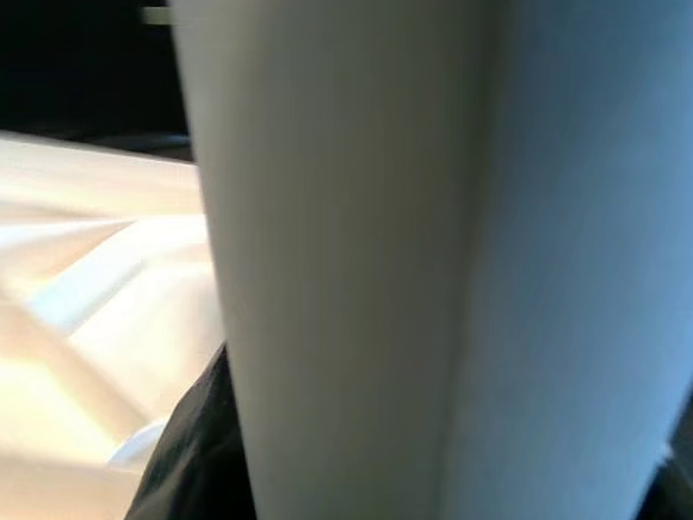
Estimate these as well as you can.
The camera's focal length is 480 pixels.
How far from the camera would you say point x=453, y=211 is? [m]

0.045 metres

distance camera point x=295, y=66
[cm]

4.6 centimetres

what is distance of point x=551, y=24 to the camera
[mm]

40 millimetres

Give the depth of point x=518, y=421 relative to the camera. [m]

0.054 metres

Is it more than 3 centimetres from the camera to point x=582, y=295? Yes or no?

yes

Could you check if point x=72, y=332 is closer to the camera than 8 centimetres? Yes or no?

no

